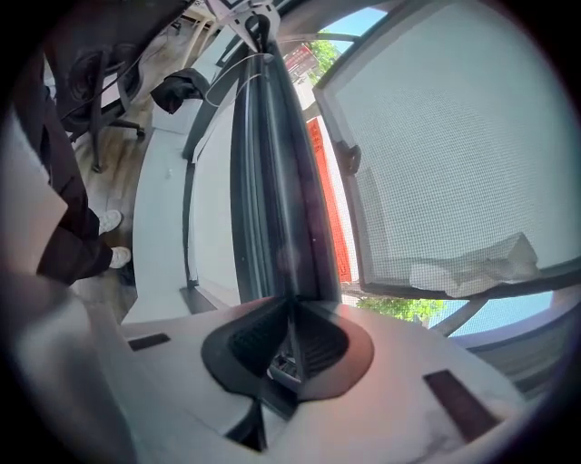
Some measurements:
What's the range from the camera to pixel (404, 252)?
About 10.9 in.

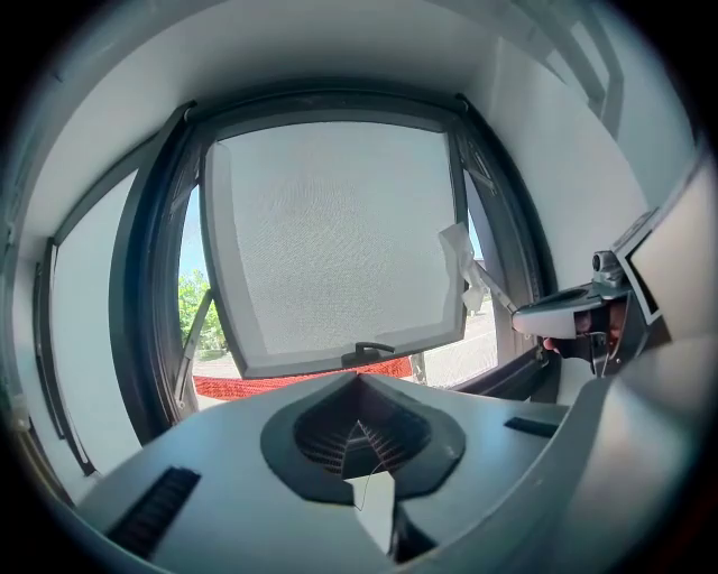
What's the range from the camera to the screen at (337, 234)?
About 18.1 in.

